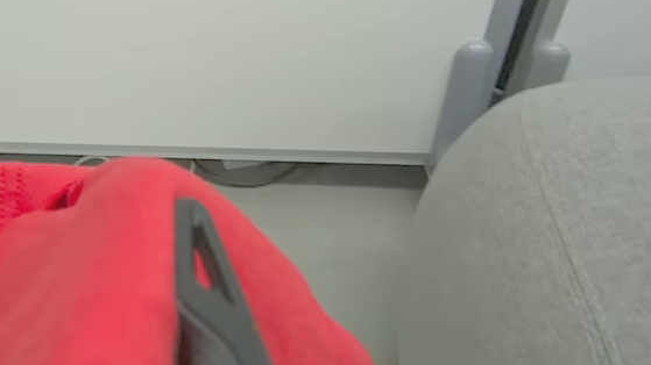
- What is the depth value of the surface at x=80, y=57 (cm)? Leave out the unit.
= 66.2
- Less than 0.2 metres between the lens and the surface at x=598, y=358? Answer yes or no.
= No.
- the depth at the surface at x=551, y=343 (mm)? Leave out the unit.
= 298
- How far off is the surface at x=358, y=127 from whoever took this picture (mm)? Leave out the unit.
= 762
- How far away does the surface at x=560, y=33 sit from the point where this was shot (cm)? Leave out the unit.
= 70.0
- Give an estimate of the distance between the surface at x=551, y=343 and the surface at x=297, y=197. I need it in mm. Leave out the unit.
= 556
